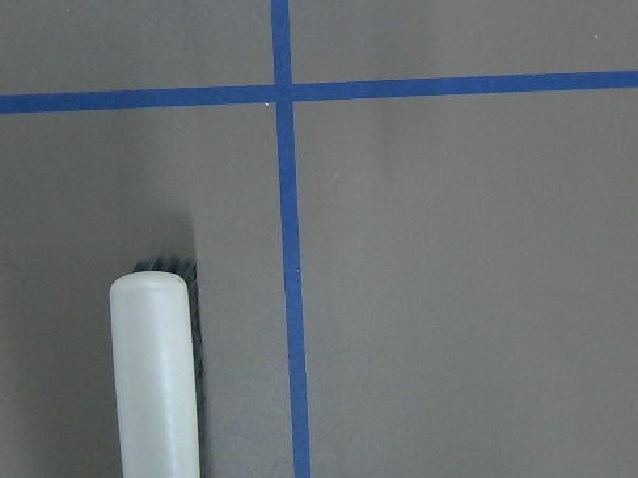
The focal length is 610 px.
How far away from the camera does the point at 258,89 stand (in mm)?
341

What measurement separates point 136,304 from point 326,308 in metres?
0.113

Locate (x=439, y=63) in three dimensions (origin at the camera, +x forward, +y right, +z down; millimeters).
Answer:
(348, 70, -101)

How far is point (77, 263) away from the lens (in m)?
0.344

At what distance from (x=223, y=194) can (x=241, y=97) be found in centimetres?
5.6

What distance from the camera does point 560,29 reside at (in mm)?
351

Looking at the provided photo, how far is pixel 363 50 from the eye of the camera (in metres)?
0.344

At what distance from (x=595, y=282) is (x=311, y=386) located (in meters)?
0.183

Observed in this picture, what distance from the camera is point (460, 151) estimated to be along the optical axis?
0.354 metres

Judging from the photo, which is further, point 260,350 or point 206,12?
point 260,350

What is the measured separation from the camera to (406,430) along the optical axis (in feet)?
1.209

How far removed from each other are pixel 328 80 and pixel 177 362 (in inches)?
6.87

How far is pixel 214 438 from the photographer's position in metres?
0.360

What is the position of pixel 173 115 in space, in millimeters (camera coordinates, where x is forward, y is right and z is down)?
(340, -82, -69)

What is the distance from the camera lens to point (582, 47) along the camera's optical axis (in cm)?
35.4

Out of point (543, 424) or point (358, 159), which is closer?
point (358, 159)

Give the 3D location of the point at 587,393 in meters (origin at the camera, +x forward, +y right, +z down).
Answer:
(0.375, 0.165, 0.095)

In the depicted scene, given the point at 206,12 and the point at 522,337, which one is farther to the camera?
the point at 522,337

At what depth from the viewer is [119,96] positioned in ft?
1.101

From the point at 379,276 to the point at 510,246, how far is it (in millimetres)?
81

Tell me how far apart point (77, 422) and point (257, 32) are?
0.247 m
